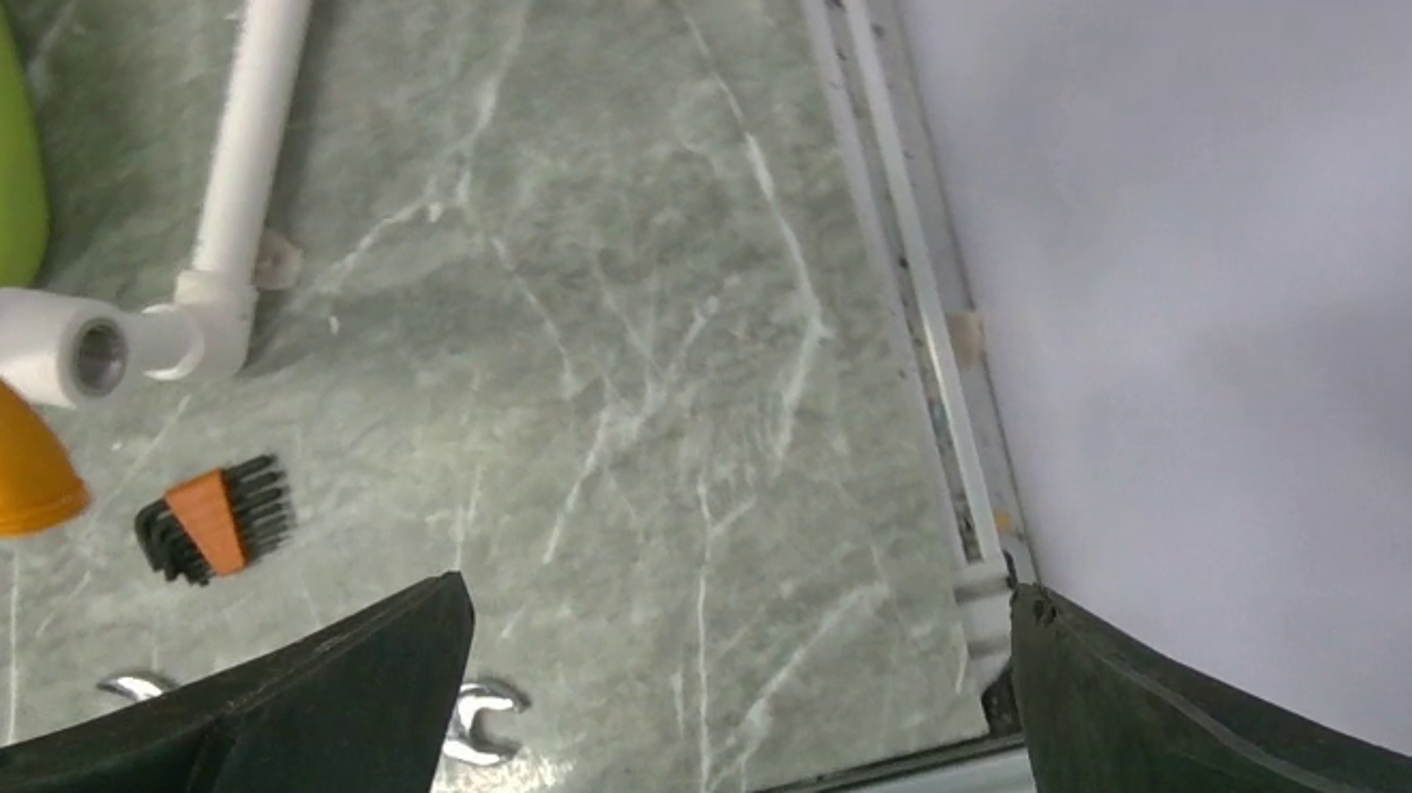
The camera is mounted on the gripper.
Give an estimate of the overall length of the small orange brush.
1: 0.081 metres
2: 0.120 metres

1: 0.081 metres

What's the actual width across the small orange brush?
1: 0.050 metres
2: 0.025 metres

1: 0.050 metres

